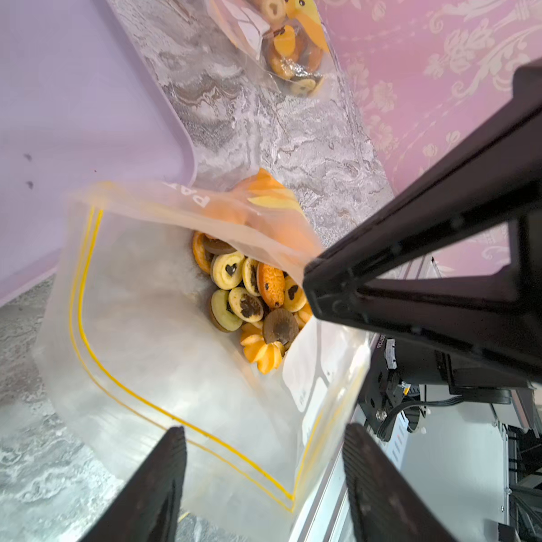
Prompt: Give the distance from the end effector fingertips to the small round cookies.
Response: About 136 mm.

